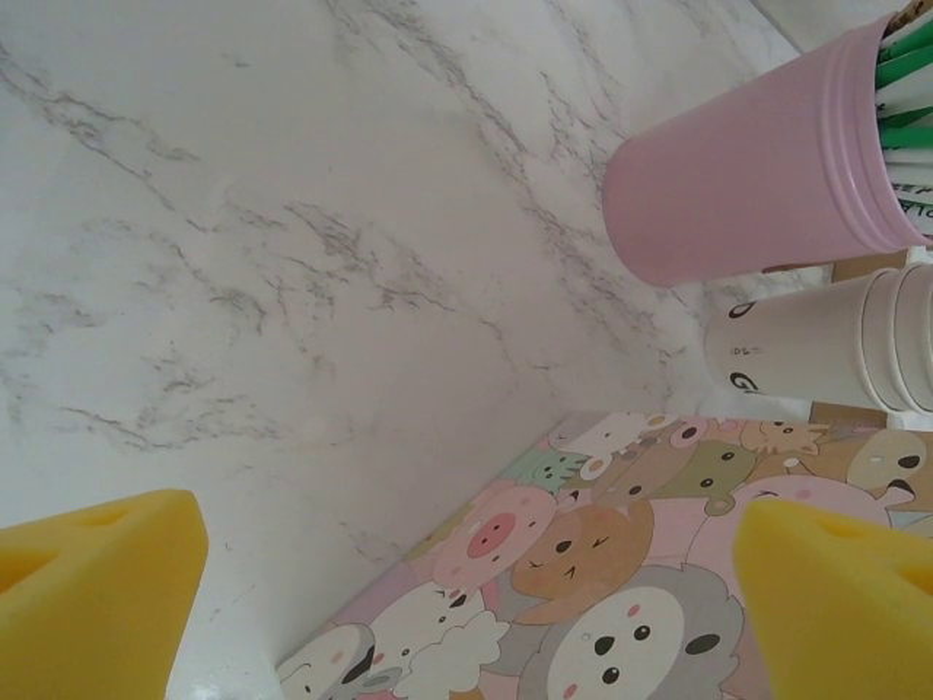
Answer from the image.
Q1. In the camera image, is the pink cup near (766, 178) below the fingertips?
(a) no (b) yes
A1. a

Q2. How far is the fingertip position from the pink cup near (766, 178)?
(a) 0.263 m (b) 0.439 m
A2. a

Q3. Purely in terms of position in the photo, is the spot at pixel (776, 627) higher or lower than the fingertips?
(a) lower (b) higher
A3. a

